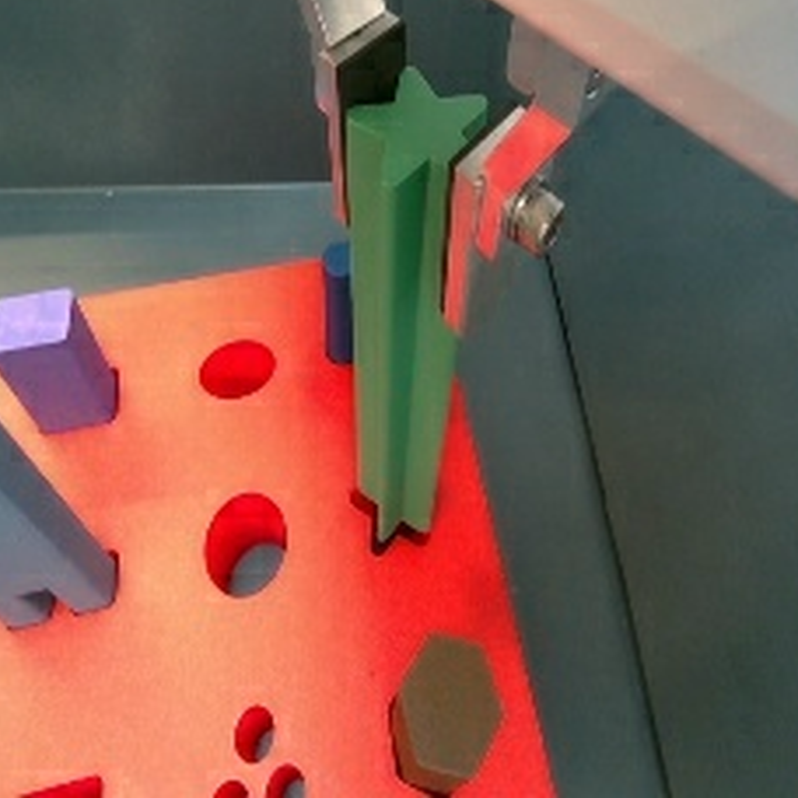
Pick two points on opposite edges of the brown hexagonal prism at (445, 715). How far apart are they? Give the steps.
Actual span ≈ 2.9 cm
Edge pixels: (401, 693), (492, 738)
Span in pixels = √((492 − 401)² + (738 − 693)²) = 102 px
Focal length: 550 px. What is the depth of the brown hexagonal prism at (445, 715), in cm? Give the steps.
Depth = focal length × actual span ÷ span in pixels = 550 × 2.9 ÷ 102 = 15.6 cm
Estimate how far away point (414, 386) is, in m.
0.188
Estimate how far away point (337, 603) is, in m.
0.227
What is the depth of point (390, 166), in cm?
12.6
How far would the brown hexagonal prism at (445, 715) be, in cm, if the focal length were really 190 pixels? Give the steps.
Depth = focal length × actual span ÷ span in pixels = 190 × 2.9 ÷ 102 = 5.4 cm
